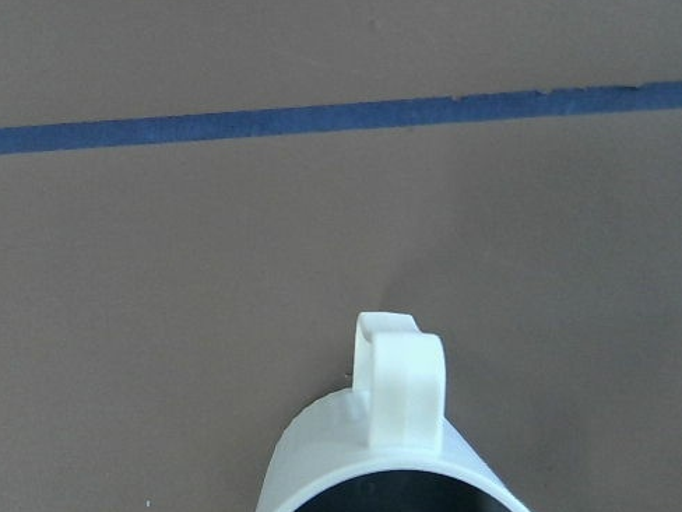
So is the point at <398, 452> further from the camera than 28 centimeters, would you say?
No.
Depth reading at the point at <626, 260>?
25.0 centimeters.
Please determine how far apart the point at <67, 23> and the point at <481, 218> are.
17.2 centimeters.
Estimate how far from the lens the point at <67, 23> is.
24.1 centimeters.
